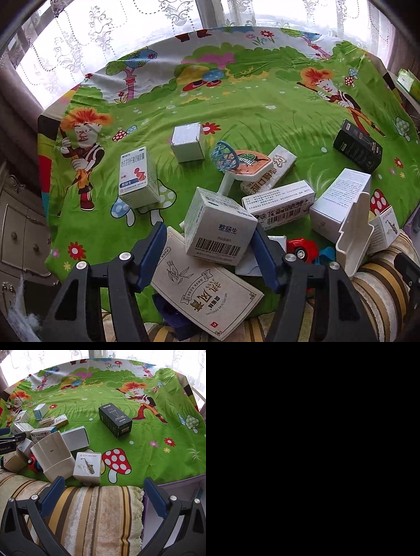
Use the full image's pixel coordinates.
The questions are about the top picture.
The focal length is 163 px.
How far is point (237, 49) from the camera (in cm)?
34.0
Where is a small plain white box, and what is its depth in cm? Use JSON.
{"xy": [187, 142], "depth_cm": 20.1}
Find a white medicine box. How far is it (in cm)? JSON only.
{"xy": [138, 176], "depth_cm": 17.9}
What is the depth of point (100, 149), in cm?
29.0
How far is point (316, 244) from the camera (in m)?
0.140
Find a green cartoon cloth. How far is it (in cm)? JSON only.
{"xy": [250, 119], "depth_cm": 25.4}
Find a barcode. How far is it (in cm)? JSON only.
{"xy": [217, 247], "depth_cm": 10.3}
